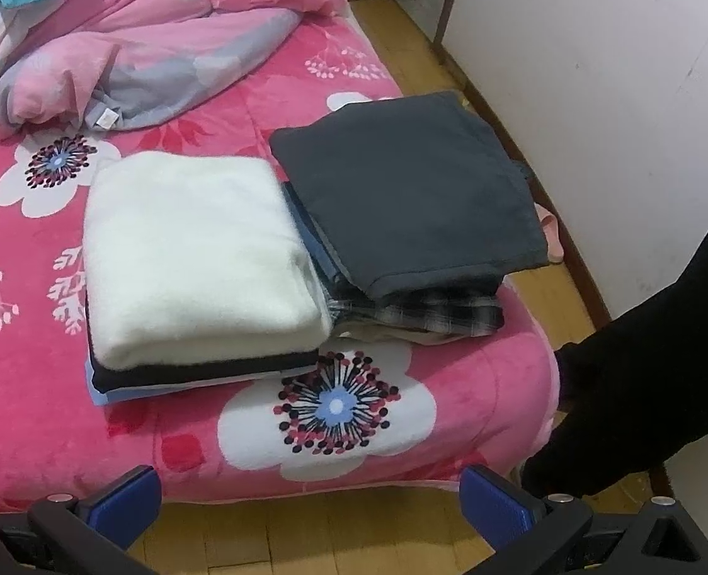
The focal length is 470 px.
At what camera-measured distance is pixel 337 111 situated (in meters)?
0.571

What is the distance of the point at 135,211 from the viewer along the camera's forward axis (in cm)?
45.2

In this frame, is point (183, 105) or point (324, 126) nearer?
point (324, 126)

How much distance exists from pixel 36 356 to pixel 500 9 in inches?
72.59

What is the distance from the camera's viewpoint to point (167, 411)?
1.559 ft

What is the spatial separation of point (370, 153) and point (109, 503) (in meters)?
0.488

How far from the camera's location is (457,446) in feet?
1.852

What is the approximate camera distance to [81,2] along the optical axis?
681 millimetres

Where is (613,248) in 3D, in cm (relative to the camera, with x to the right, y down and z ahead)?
(76.6, -14.0, 123.8)

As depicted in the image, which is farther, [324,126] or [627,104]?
[627,104]

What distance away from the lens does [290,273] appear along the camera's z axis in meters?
0.438

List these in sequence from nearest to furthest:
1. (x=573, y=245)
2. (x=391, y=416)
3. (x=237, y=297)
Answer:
1. (x=237, y=297)
2. (x=391, y=416)
3. (x=573, y=245)

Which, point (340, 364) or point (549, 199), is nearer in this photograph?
point (340, 364)

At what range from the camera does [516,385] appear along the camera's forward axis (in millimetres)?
571

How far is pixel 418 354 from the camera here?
56.4 cm

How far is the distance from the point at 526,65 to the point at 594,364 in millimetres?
1132

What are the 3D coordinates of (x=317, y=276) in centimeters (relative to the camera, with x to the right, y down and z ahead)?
(-3.8, -1.1, 48.4)

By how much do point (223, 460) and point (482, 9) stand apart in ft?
6.287

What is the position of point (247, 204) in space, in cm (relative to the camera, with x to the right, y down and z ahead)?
(-11.4, -9.2, 50.0)

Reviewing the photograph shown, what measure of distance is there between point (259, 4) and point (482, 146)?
74.3cm

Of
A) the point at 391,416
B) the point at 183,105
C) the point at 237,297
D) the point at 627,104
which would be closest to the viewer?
the point at 237,297

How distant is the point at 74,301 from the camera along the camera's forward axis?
532 millimetres

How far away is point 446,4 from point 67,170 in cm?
189.8
